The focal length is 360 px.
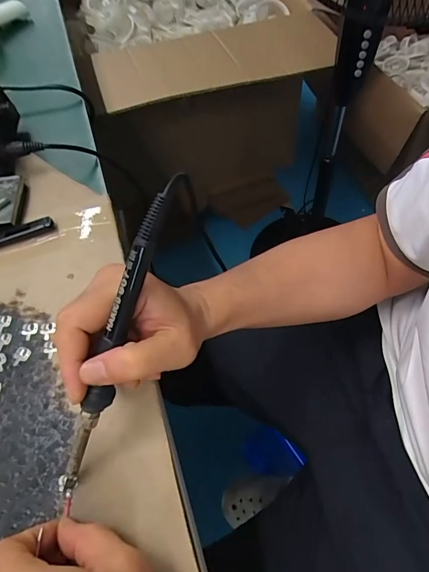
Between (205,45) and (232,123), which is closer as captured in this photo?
(205,45)

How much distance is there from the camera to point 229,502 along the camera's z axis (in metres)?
0.75

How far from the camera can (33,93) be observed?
502 mm

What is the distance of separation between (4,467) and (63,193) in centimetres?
26.7

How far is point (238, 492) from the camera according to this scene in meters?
0.75

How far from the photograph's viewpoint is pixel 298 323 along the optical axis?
37.1 centimetres

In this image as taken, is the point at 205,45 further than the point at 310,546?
Yes

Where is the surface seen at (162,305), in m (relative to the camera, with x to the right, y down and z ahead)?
(-0.033, 0.013, 0.250)

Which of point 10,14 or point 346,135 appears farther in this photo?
point 346,135

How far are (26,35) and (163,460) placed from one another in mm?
730

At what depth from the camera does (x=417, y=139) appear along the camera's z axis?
0.97 metres

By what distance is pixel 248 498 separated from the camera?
2.398 feet

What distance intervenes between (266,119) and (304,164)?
0.898ft

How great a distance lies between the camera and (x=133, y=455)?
0.894 feet

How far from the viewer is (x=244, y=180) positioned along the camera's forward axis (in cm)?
127.8

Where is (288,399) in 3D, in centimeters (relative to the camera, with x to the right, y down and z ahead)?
(9.3, 14.0, 43.6)

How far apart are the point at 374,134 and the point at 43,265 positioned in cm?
116.3

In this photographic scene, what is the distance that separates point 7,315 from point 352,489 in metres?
0.39

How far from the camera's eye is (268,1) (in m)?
0.94

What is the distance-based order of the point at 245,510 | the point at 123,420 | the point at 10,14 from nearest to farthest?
the point at 123,420 < the point at 10,14 < the point at 245,510

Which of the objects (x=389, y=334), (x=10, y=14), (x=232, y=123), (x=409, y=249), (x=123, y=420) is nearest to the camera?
(x=123, y=420)

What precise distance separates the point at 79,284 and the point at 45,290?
29 mm

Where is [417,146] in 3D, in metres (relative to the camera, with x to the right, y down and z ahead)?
(0.589, -0.403, 0.981)
